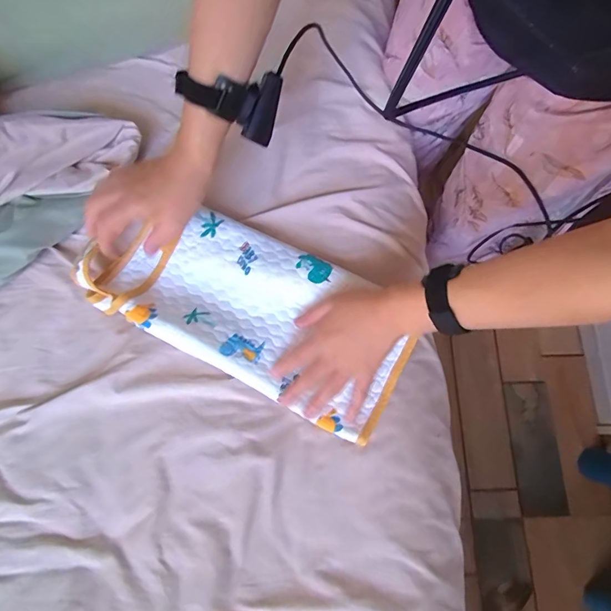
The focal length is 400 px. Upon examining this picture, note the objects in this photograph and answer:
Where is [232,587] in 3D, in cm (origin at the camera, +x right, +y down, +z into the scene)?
(-7.3, 28.3, 40.4)

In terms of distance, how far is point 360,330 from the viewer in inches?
16.34

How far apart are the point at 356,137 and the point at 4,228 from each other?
0.47m

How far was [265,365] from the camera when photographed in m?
0.46

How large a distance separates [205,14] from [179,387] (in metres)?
0.37

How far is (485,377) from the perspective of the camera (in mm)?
1046

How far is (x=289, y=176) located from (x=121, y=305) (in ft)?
0.89

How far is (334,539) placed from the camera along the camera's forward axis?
41.6 centimetres

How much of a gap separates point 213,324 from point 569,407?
0.96 meters

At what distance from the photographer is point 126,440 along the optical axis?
45.1 centimetres

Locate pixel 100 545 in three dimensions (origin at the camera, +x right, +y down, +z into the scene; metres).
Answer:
(-0.216, 0.254, 0.425)

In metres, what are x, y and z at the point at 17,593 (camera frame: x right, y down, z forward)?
(-0.289, 0.289, 0.404)

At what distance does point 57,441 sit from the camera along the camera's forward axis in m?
0.45

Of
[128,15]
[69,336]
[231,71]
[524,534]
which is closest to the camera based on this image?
[231,71]

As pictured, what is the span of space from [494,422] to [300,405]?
2.544 feet

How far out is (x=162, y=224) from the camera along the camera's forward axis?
1.421 feet

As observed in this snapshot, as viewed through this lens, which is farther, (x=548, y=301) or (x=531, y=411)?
(x=531, y=411)

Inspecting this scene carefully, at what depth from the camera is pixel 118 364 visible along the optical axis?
472 millimetres

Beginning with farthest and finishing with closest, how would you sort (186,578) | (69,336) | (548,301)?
1. (69,336)
2. (186,578)
3. (548,301)

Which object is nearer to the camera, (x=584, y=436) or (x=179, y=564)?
(x=179, y=564)

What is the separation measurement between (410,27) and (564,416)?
946mm

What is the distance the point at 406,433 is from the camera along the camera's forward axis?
466 millimetres

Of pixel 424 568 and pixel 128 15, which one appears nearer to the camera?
pixel 424 568
